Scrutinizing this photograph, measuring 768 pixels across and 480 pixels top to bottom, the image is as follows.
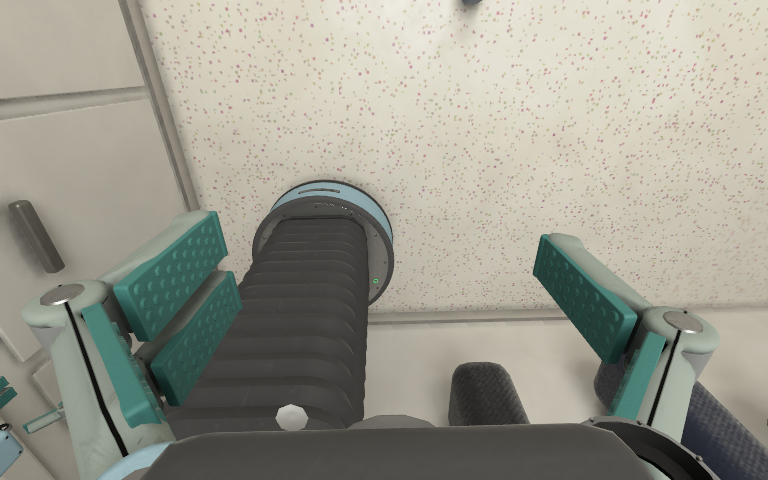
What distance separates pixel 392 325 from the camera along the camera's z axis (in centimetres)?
154.8

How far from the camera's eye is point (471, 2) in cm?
99.7

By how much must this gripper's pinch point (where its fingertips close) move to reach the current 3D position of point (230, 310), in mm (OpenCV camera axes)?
(-60, 20, -3)

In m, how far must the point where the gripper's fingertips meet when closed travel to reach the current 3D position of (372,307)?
1.48

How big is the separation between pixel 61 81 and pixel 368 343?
4.129 ft

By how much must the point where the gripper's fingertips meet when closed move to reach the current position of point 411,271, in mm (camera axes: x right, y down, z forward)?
(123, 134, 1358)

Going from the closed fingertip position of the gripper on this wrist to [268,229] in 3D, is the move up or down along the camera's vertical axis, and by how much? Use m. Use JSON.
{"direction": "up", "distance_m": 0.042}

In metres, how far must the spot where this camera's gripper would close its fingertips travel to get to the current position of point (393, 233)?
1.27

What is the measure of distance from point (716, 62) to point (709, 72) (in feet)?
0.10

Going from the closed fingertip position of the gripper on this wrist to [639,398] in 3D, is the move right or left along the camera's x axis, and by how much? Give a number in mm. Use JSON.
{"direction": "right", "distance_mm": 50}

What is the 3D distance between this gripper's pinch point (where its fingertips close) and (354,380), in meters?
0.57

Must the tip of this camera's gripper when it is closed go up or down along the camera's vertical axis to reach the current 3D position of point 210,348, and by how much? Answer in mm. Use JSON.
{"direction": "down", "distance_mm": 31}

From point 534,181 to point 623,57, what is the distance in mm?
474

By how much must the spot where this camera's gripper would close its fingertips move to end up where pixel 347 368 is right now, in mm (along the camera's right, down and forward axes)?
(-66, 226, 473)

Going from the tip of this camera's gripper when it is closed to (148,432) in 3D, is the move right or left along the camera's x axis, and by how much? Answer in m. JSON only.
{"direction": "left", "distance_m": 0.037}

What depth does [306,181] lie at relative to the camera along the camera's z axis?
1291 millimetres

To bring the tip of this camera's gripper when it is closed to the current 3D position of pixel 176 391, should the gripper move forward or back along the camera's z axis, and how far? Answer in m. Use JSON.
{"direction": "back", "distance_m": 0.035}

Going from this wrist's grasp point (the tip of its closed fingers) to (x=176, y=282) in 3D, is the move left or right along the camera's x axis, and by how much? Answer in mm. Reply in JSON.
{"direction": "left", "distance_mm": 60}

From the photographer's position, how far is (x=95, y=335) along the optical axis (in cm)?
6.5

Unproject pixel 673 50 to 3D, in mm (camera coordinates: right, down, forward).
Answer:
(957, -626, 1104)
